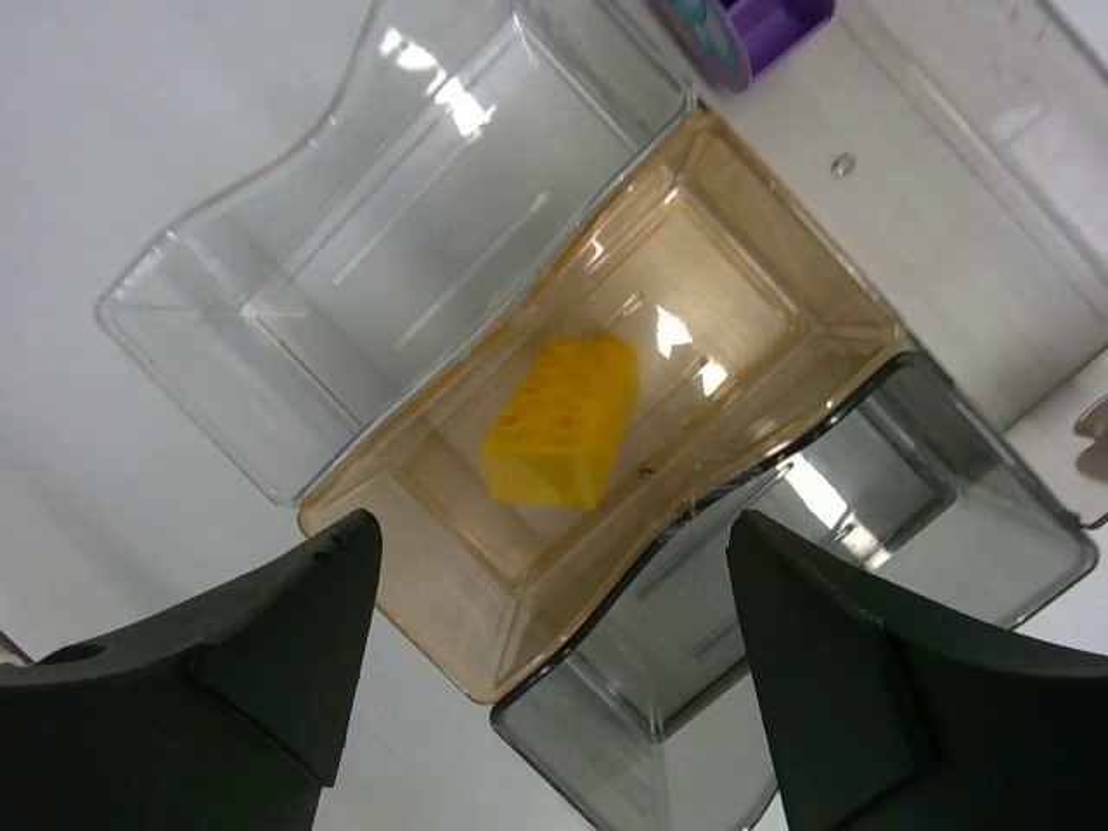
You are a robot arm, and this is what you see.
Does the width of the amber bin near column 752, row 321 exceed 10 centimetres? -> no
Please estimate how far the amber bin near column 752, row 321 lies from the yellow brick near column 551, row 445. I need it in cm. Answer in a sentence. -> The distance of the amber bin near column 752, row 321 from the yellow brick near column 551, row 445 is about 9.9 centimetres.
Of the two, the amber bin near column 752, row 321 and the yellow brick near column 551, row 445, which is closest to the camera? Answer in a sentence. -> Depth-wise, of the amber bin near column 752, row 321 and the yellow brick near column 551, row 445, the nearer is the yellow brick.
